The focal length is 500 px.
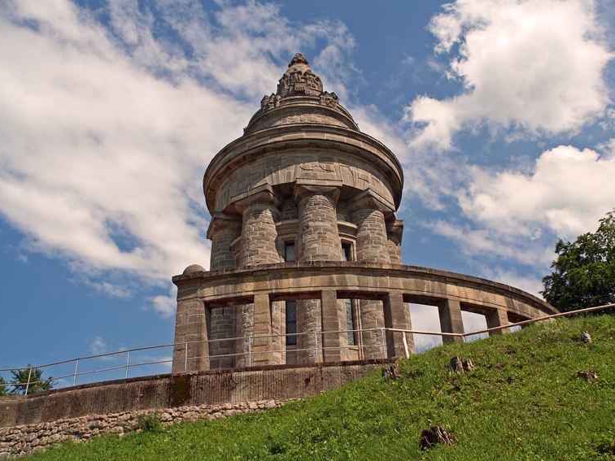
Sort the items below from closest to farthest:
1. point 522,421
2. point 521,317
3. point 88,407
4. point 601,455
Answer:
point 601,455 → point 522,421 → point 88,407 → point 521,317

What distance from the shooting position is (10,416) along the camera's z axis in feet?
42.2

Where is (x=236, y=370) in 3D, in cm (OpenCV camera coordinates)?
(-166, 325, 1161)

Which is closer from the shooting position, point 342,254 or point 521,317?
point 521,317

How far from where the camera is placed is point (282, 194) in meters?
20.9

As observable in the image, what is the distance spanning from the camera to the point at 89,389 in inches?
482

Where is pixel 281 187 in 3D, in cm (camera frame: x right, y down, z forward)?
(-105, -177, 2036)

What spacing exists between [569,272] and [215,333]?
1969cm

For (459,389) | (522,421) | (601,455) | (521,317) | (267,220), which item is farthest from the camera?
(267,220)

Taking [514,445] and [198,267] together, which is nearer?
[514,445]

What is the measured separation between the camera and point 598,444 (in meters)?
6.22

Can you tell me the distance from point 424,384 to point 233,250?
514 inches

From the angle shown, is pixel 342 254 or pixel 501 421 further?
pixel 342 254

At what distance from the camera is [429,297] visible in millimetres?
14492

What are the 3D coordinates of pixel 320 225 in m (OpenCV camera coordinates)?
(0.51, -0.19, 18.76)

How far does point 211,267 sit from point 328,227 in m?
5.74

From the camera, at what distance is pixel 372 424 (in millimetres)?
8317

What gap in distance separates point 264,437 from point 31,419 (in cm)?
724

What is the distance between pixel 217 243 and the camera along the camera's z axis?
21428 millimetres

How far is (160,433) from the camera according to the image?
1055cm

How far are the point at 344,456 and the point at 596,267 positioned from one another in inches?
918

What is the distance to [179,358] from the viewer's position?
1315 centimetres

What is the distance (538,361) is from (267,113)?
18.5m
